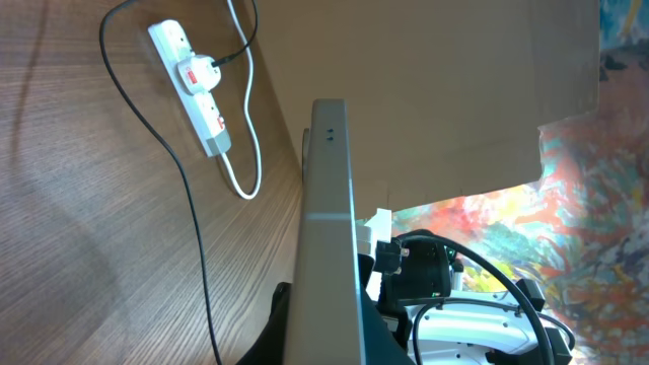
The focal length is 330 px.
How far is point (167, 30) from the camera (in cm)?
45.6
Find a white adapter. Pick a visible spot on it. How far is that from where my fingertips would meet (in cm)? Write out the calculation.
Where the fingertips would meet: pixel (321, 299), depth ≈ 9.5 cm
White adapter: pixel (195, 76), depth ≈ 45.5 cm
Forward = object depth - fingertip depth = 45.5 - 9.5 = 36.0 cm
Right of the fingertips ≈ -18.0 cm
Down from the fingertips ≈ -18.2 cm
Straight-line distance = √(forward² + right² + down²) = √(36.0² + (-18.0)² + (-18.2)²) = 44.2 cm
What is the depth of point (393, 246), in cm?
21.6
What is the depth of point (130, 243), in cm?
35.1
